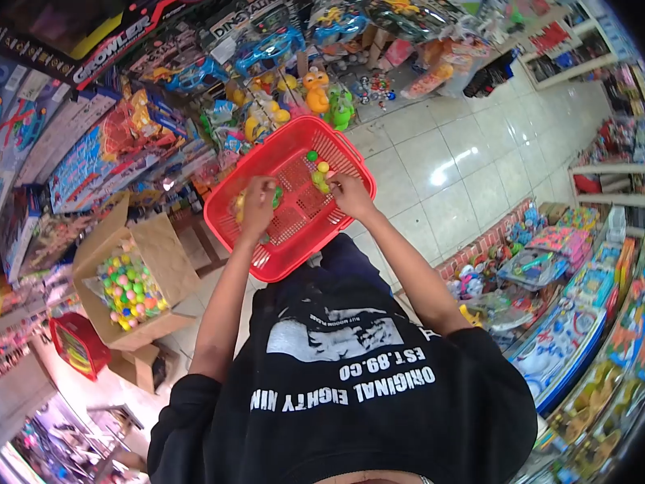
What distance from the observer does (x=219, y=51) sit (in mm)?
343

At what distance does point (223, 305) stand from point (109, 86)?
541 millimetres

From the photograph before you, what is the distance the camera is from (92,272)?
0.695m

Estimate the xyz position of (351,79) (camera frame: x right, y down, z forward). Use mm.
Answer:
(192, -977, 1264)

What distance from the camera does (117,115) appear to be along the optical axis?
1.142 feet

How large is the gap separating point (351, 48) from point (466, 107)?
1001 mm

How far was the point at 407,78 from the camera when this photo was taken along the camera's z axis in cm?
133.5

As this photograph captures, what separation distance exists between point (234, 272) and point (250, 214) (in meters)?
0.140

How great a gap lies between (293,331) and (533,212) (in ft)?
7.081

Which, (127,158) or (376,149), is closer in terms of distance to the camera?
(127,158)

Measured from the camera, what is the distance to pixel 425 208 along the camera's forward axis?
153.5 cm

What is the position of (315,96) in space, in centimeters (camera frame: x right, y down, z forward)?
(-1.9, -52.1, 78.3)

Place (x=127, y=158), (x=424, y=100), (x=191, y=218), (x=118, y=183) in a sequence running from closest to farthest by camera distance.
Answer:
1. (x=127, y=158)
2. (x=118, y=183)
3. (x=191, y=218)
4. (x=424, y=100)

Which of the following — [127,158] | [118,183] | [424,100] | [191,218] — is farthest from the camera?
[424,100]

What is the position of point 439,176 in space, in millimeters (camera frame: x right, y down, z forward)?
(797, -440, 1508)

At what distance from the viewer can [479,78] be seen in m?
1.026

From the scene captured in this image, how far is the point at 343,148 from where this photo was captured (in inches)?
23.26

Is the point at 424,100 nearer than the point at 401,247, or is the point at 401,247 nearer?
the point at 401,247

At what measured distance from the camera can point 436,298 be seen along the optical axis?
41.7cm

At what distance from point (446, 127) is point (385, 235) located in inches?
58.18

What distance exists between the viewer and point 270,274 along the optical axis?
62.6 cm

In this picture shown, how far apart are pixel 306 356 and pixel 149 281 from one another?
0.691 metres
